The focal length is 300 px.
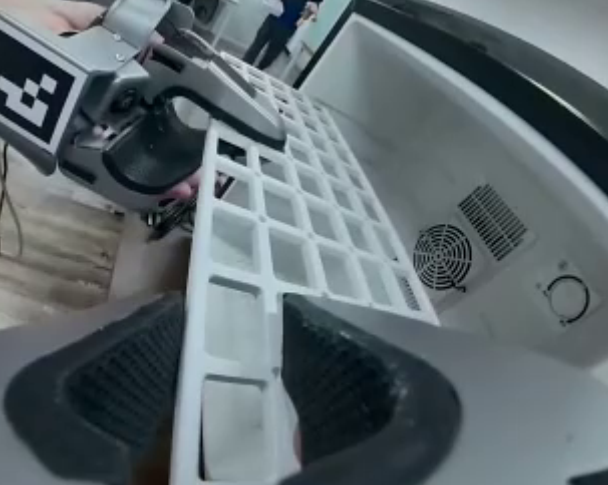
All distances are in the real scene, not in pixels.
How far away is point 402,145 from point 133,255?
463mm

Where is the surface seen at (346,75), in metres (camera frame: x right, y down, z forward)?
(0.059, -0.198, 0.332)

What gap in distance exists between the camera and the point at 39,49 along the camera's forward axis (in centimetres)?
7.2

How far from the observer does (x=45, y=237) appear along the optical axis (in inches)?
39.56

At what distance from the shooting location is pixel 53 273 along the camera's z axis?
0.976m

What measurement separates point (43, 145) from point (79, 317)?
0.088m

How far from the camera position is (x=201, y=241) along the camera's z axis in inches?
4.57

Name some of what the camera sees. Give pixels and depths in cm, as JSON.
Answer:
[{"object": "shelf", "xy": [285, 201], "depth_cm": 15.6}]

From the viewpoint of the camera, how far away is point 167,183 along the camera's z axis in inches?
5.98

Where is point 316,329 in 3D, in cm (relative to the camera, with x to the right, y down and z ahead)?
(0.4, 2.8, 10.3)

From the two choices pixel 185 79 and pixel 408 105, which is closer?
pixel 185 79

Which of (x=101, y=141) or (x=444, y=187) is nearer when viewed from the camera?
(x=101, y=141)

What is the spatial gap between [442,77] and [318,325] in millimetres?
191

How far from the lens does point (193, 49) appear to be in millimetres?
157

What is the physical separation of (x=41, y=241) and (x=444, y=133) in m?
1.407

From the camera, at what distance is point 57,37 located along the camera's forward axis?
76 millimetres

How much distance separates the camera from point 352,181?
0.194 meters

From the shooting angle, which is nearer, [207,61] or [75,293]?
[207,61]
